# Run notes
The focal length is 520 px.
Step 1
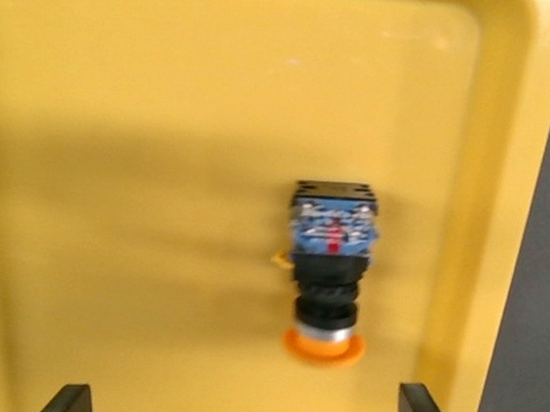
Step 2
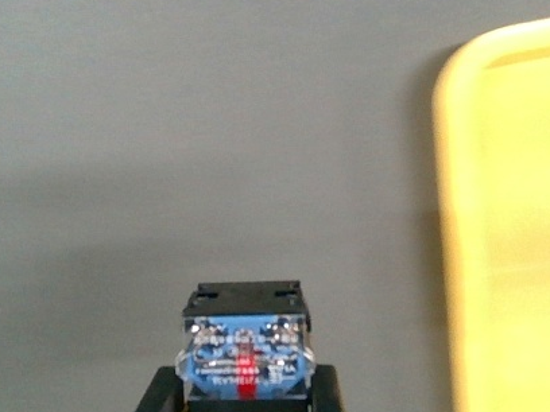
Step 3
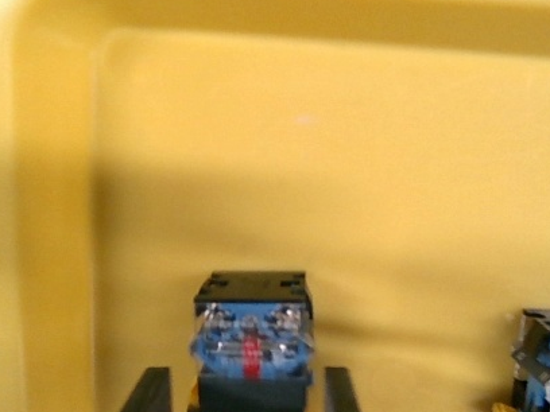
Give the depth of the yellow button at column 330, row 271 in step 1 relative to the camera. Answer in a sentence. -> The yellow button at column 330, row 271 in step 1 sits 21.5 centimetres from the camera.
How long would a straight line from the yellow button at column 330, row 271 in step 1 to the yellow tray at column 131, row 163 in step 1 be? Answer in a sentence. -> The straight-line distance between the yellow button at column 330, row 271 in step 1 and the yellow tray at column 131, row 163 in step 1 is 10.2 centimetres.
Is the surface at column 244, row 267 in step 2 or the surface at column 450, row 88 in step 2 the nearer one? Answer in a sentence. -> Of the surface at column 244, row 267 in step 2 and the surface at column 450, row 88 in step 2, the one in front from the camera's view is the surface at column 450, row 88 in step 2.
